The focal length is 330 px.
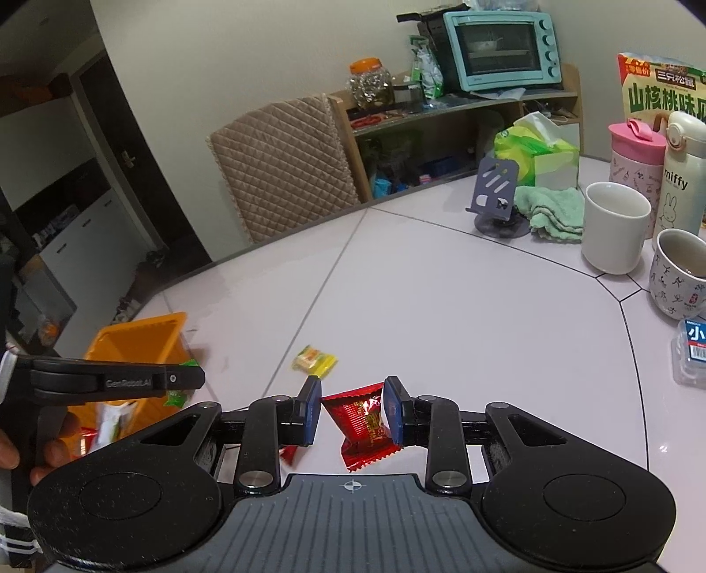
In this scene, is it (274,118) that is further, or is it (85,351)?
(85,351)

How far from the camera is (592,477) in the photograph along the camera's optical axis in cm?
4.8

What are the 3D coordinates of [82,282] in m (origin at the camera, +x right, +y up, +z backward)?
(-1.966, 0.159, -1.786)

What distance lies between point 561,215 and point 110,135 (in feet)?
11.141

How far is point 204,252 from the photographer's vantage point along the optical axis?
252.6cm

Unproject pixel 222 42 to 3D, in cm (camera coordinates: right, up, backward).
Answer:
(-49.3, 98.7, -86.8)

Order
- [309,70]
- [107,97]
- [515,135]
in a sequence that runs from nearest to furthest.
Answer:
[515,135], [309,70], [107,97]

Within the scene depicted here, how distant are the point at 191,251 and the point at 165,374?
9.384 feet

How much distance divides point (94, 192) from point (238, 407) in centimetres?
302.1

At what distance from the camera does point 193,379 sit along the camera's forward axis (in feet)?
0.726

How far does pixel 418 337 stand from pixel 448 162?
1.071m

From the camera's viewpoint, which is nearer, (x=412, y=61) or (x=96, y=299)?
(x=412, y=61)

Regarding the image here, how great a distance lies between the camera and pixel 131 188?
248.4 cm

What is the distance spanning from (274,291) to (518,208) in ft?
1.228

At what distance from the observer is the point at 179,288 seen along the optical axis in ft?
1.872

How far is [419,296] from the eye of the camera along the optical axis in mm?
370

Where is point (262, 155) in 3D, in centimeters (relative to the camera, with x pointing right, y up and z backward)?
(-30.8, 50.2, -100.3)

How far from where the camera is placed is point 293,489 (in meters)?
0.055

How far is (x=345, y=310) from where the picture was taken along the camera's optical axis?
1.275ft

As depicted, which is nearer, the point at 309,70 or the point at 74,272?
the point at 309,70

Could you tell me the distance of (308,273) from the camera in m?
0.471

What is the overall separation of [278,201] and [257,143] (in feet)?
0.722

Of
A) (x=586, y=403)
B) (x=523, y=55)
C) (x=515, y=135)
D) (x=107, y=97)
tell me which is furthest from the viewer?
(x=107, y=97)
